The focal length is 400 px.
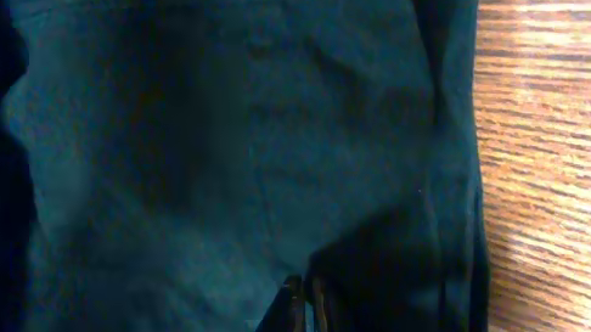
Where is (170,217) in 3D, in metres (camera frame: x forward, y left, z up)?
(0.131, 0.040, -0.016)

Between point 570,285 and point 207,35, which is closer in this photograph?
point 570,285

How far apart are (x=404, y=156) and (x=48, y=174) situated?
0.150 meters

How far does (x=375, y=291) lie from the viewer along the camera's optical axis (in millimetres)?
93

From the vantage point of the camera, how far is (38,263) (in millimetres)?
187

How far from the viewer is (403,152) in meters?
0.083

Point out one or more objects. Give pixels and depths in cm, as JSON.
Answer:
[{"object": "black fabric", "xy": [212, 124], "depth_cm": 11.2}]

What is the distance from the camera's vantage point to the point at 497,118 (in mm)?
72

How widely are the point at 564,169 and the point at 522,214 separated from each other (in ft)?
0.038

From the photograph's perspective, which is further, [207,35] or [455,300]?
[207,35]

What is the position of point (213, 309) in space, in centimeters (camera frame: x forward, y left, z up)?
(13.1, 2.6, -4.6)

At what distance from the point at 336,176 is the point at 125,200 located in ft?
0.281

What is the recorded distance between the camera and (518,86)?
69mm

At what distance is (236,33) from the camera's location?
0.102m

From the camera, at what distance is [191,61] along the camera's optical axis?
0.362 ft

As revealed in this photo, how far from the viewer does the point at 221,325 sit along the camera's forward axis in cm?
13.1

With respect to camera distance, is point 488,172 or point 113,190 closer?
point 488,172

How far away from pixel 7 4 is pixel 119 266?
113mm
